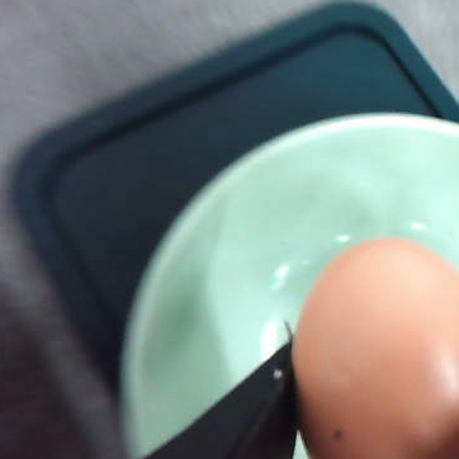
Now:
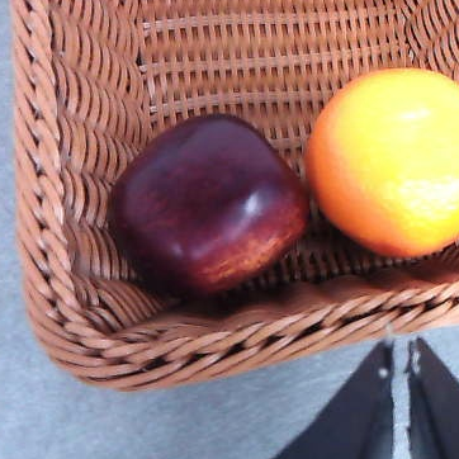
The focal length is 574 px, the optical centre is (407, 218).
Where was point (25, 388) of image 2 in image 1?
out of view
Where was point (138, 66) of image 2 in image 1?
out of view
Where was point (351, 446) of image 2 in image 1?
on the gripper
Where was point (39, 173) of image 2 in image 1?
out of view
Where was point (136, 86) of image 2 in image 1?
out of view
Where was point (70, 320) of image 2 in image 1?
out of view
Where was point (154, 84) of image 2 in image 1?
out of view
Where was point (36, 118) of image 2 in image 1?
out of view
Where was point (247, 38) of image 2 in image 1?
out of view
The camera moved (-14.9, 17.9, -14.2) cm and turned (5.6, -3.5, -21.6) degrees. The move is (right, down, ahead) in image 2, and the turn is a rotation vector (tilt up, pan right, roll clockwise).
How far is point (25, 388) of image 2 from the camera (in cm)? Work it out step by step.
Match in image 1: out of view, so can't triangulate
Estimated depth ≈ 22.0 cm
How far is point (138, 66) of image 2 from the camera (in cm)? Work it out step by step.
Match in image 1: out of view, so can't triangulate
Estimated depth ≈ 26.0 cm
